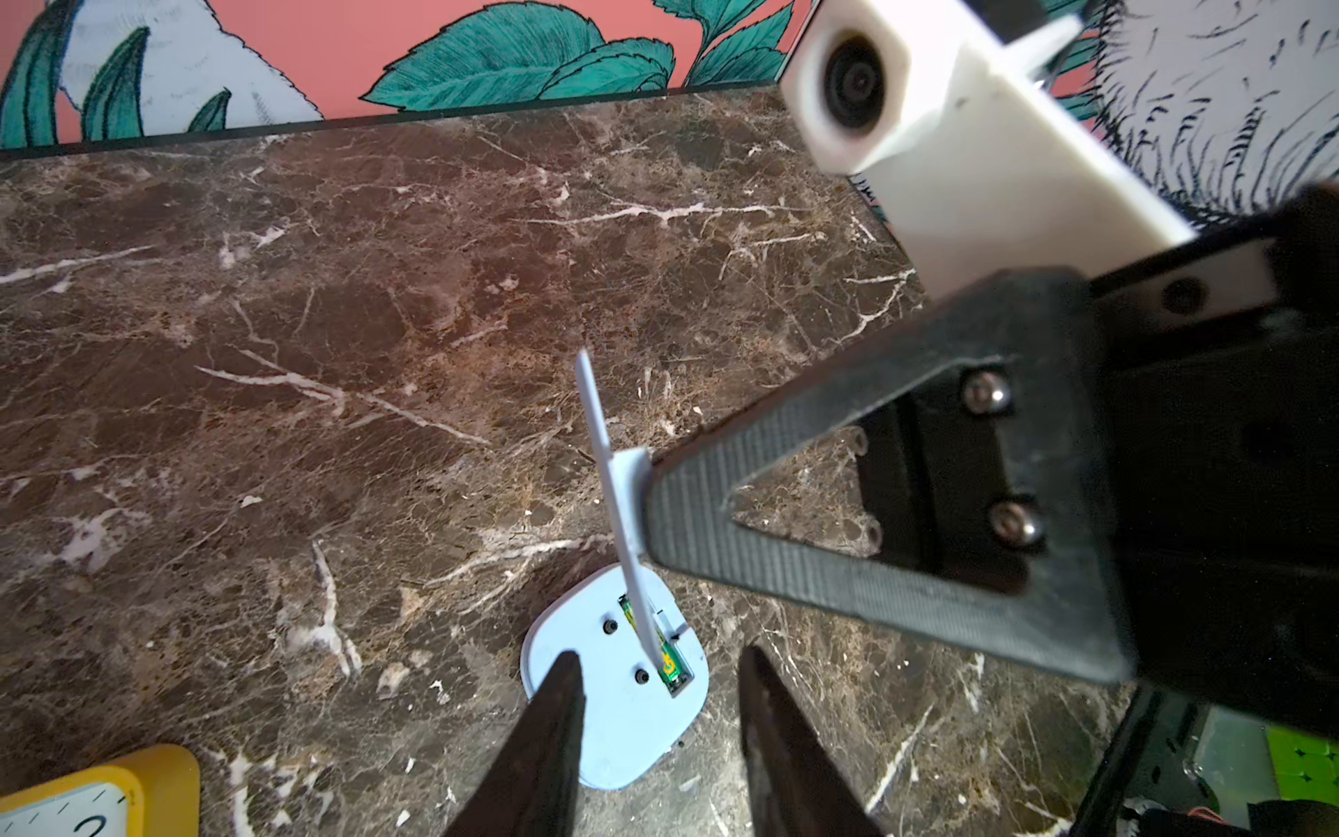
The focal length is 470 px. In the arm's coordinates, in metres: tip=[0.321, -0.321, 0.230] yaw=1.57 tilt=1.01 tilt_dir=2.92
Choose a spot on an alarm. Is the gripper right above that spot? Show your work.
Alarm: pixel (623, 725)
Where the gripper would land: (538, 679)
Error right in the picture ≈ 0.041 m
Error up in the picture ≈ -0.020 m
Picture right, in the arm's axes = (cos(yaw), sin(yaw)) = (cos(1.57), sin(1.57)) = (0.001, 1.000)
Picture up, in the arm's axes = (-sin(yaw), cos(yaw)) = (-1.000, 0.001)
Move = error right · picture right + error up · picture up = 0.041 · (0.001, 1.000) + (-0.020) · (-1.000, 0.001) = (0.020, 0.041) m
Goal = tip + move = (0.321, -0.321) + (0.020, 0.041) = (0.341, -0.280) m
Length of the move = √(0.020² + 0.041²) = 0.046 m
Lined up (within 0.02 m)? 0.046 ≥ 0.02, so no
